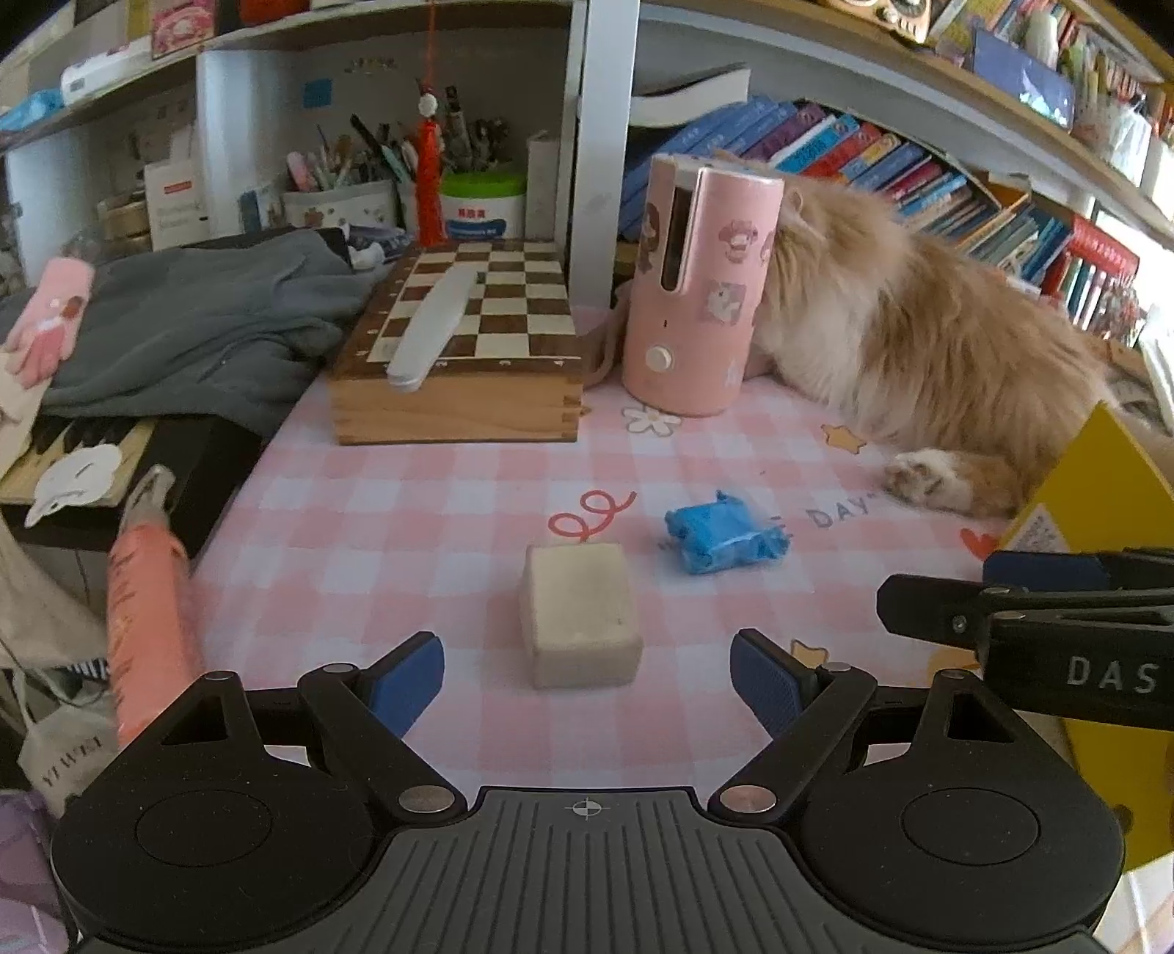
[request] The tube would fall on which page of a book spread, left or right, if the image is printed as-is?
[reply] Left.
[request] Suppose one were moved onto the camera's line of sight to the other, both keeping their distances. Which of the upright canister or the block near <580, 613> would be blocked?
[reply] The upright canister.
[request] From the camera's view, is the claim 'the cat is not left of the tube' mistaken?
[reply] No.
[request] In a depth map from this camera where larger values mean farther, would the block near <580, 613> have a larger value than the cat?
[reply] No.
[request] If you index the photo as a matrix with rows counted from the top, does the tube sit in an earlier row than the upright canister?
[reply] No.
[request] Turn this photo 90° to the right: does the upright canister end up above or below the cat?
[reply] Above.
